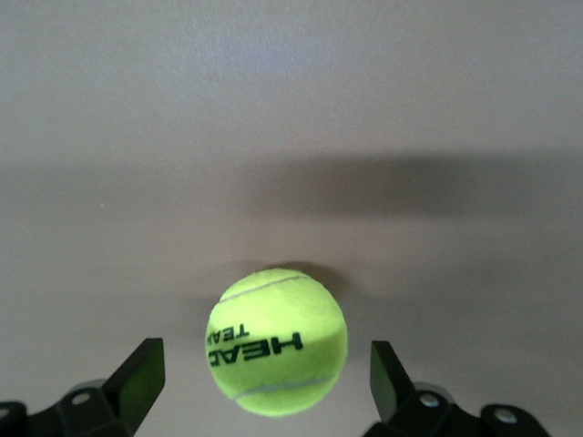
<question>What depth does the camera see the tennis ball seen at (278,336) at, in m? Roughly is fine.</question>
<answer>Roughly 0.14 m from the viewpoint.</answer>
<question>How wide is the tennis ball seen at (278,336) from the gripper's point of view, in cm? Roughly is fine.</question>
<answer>Just about 6 cm.</answer>
